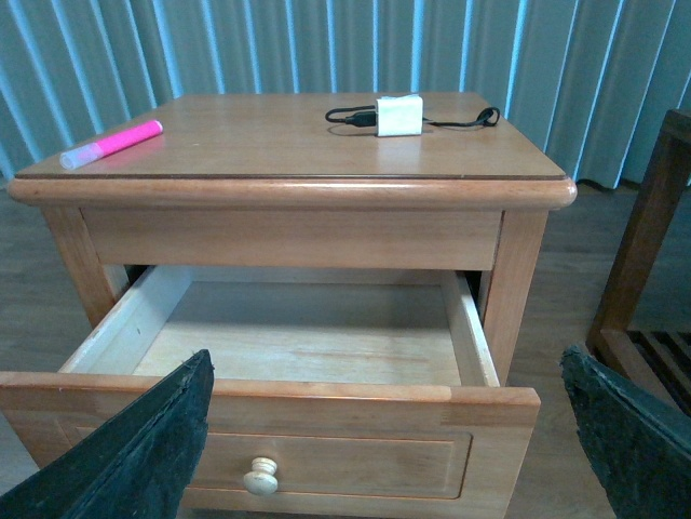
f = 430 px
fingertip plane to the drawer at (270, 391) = 12.7 centimetres
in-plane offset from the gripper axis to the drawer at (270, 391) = Left 5.8 centimetres; down 14.4 centimetres
